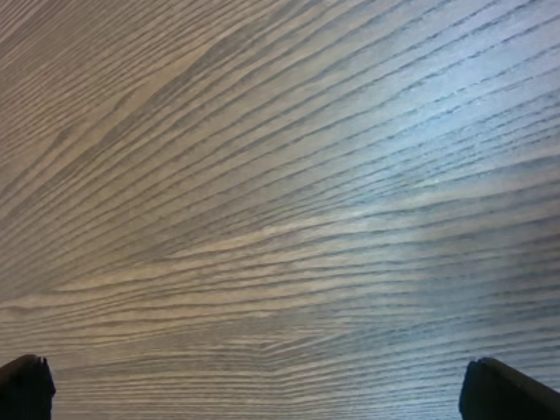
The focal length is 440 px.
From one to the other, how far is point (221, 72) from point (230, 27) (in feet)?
0.089

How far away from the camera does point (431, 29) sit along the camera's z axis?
0.732 feet

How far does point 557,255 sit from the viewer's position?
213 mm

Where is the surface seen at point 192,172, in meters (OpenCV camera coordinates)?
(-0.059, -0.025, 0.297)

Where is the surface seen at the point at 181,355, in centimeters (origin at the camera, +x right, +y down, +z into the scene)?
(-7.3, 10.8, 32.4)

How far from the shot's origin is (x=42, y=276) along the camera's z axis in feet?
1.257

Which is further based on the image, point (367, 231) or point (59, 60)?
point (59, 60)

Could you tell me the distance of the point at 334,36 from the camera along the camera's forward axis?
0.800 ft

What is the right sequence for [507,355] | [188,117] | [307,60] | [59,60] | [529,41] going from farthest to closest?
[59,60] → [188,117] → [307,60] → [507,355] → [529,41]

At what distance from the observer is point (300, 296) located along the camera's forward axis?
27.4 centimetres

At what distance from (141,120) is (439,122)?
0.648 feet

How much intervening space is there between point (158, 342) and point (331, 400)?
0.139 metres

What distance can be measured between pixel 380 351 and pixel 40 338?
1.043 ft

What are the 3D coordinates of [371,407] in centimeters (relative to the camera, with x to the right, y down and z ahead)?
(5.4, 11.7, 26.4)

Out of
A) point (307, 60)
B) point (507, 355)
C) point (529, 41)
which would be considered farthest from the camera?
point (307, 60)

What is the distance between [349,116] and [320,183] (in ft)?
0.133

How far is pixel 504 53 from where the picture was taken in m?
0.211

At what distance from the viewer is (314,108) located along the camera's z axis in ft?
0.834

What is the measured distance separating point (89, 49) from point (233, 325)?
0.228 meters

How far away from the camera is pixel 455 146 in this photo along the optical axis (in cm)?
22.6

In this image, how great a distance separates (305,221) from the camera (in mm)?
266

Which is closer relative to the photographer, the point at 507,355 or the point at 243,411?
the point at 507,355

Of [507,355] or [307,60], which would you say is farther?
[307,60]
